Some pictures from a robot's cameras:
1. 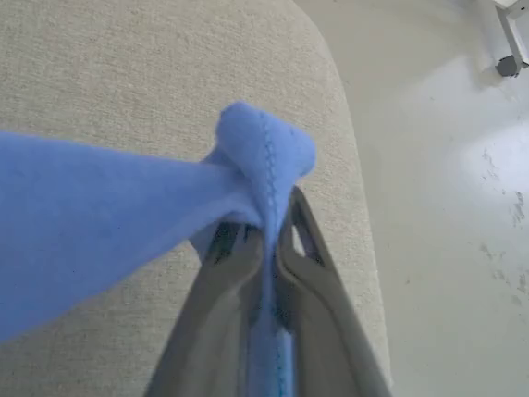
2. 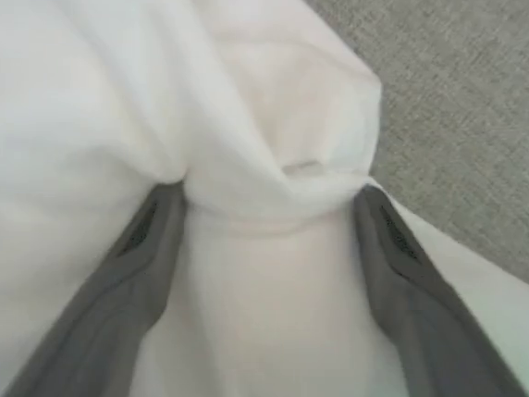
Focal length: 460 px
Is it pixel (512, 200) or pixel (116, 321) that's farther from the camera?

Ranking pixel (512, 200) and pixel (116, 321) by depth, the farther comes out as pixel (512, 200).

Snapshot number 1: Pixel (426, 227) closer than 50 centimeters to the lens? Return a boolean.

False

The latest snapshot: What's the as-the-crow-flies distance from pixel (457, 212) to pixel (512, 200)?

In the real scene, pixel (457, 212) and pixel (512, 200) are separated by 1.2 centimeters, point to point.

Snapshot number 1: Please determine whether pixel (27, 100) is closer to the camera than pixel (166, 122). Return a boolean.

True

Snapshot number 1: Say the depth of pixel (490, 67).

The range from the camera to pixel (490, 67) is 116.4 centimeters.

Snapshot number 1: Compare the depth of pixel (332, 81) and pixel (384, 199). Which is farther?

As for pixel (332, 81) and pixel (384, 199), the farther away is pixel (384, 199).

